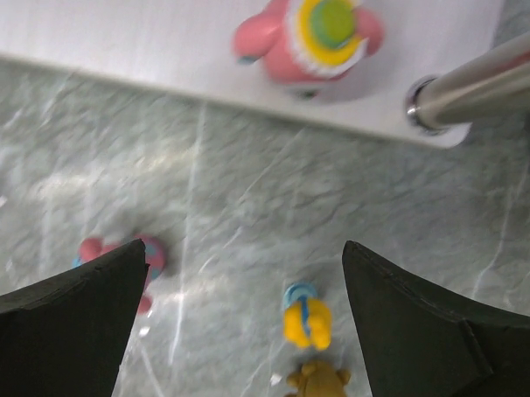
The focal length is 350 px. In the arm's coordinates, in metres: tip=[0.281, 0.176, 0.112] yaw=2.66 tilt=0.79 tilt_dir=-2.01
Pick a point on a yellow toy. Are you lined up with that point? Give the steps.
Yellow toy: pixel (307, 318)
Spot straight below the gripper: (256, 220)
Error right in the picture ≈ 0.033 m
Error up in the picture ≈ -0.054 m
Picture right, in the arm's axes = (cos(yaw), sin(yaw)) = (cos(2.66), sin(2.66)) = (-0.886, 0.463)
Picture up, in the arm's axes = (-sin(yaw), cos(yaw)) = (-0.463, -0.886)
Move = error right * picture right + error up * picture up = 0.033 * (-0.886, 0.463) + (-0.054) * (-0.463, -0.886) = (-0.004, 0.063) m
Goal = tip + move = (0.281, 0.176) + (-0.004, 0.063) = (0.277, 0.239) m
Distance to move = sqrt((-0.004)^2 + 0.063^2) = 0.063 m
Lined up (within 0.02 m)? 0.063 >= 0.02, so no
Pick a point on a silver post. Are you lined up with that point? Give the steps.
Silver post: pixel (490, 87)
Spot straight below the gripper: (256, 220)
Error right in the picture ≈ 0.095 m
Error up in the picture ≈ 0.065 m
Picture right, in the arm's axes = (cos(yaw), sin(yaw)) = (cos(2.66), sin(2.66)) = (-0.886, 0.463)
Picture up, in the arm's axes = (-sin(yaw), cos(yaw)) = (-0.463, -0.886)
Move = error right * picture right + error up * picture up = 0.095 * (-0.886, 0.463) + 0.065 * (-0.463, -0.886) = (-0.114, -0.014) m
Goal = tip + move = (0.281, 0.176) + (-0.114, -0.014) = (0.167, 0.162) m
Distance to move = sqrt((-0.114)^2 + (-0.014)^2) = 0.115 m
Lined up (within 0.02 m)? 0.115 >= 0.02, so no
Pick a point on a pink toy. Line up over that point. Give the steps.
Pink toy: pixel (307, 41)
Spot straight below the gripper: (256, 220)
Error right in the picture ≈ 0.025 m
Error up in the picture ≈ 0.080 m
Picture right, in the arm's axes = (cos(yaw), sin(yaw)) = (cos(2.66), sin(2.66)) = (-0.886, 0.463)
Picture up, in the arm's axes = (-sin(yaw), cos(yaw)) = (-0.463, -0.886)
Move = error right * picture right + error up * picture up = 0.025 * (-0.886, 0.463) + 0.080 * (-0.463, -0.886) = (-0.059, -0.059) m
Goal = tip + move = (0.281, 0.176) + (-0.059, -0.059) = (0.222, 0.117) m
Distance to move = sqrt((-0.059)^2 + (-0.059)^2) = 0.083 m
Already lined up (within 0.02 m)? 0.083 >= 0.02, so no
